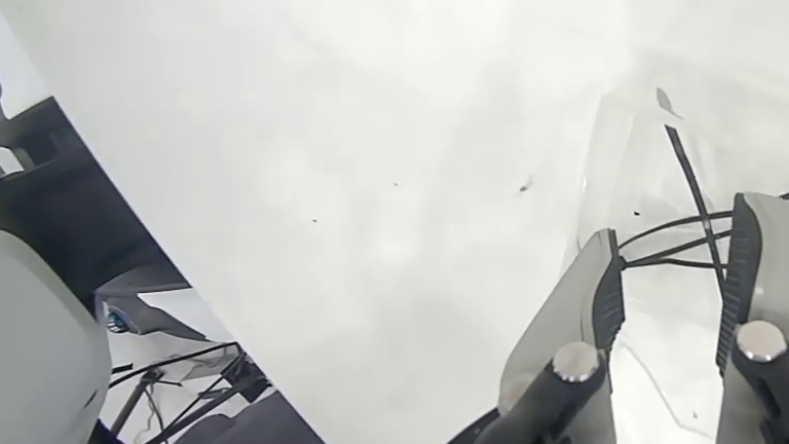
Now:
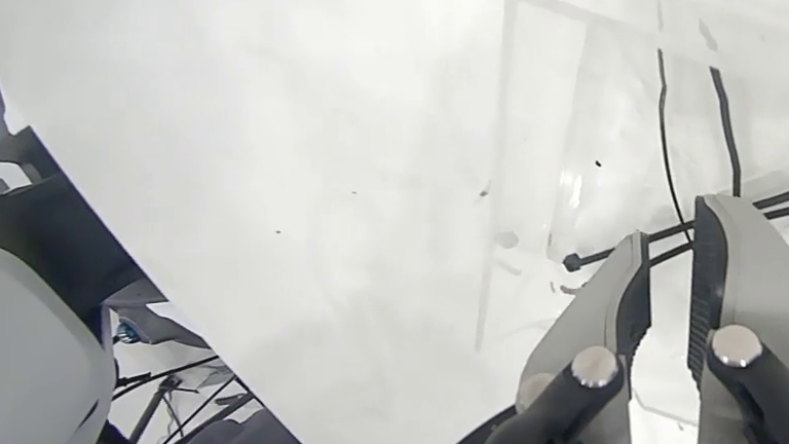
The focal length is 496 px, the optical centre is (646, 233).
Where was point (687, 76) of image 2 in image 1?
[718, 85]
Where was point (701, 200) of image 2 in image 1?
[740, 197]
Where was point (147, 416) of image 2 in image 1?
[128, 409]
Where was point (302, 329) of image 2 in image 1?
[328, 316]
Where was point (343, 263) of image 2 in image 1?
[377, 252]
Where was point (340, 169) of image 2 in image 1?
[383, 162]
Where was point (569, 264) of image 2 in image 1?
hidden
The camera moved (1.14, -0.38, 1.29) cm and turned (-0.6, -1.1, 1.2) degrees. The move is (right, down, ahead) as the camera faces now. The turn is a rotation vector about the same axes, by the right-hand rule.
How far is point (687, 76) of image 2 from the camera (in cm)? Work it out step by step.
In image 1: (718, 85)
Lens distortion: small
With the camera's turn undone = (718, 85) rotated by (0.6, 1.1, -1.2) degrees = (725, 77)
Parallax in x = 725 - 687 = 38 px
Pixels from centre = 725 - 646 = 79 px
Depth = (focal length × move right - pixels from centre × move ahead) / parallax = (496 × 1.14 - 79 × 1.29) / 38 = (565.44 - 101.91) / 38 = 463.53 / 38 = 12.2 cm
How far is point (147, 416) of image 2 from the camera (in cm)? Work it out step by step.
In image 1: (128, 409)
Lens distortion: too large to triangulate
Depth by eye ≈ 168.5 cm
